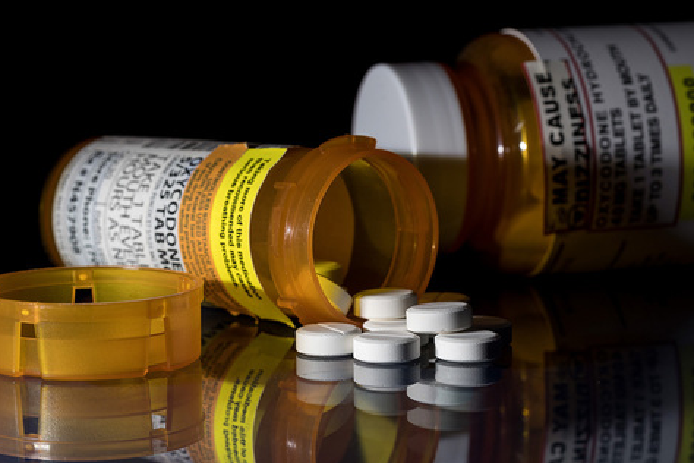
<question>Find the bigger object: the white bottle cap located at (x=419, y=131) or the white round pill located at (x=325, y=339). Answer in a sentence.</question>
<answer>Measured along its longest side, the larger of the white bottle cap located at (x=419, y=131) and the white round pill located at (x=325, y=339) is the white bottle cap.</answer>
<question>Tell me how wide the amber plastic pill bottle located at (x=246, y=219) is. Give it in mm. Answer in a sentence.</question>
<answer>The amber plastic pill bottle located at (x=246, y=219) has a width of 29 millimetres.</answer>
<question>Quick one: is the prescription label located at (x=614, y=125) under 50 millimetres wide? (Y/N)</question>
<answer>Y.</answer>
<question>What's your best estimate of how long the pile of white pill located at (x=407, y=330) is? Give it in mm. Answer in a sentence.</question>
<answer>Taking its longest dimension, the pile of white pill located at (x=407, y=330) measures about 34 millimetres.</answer>
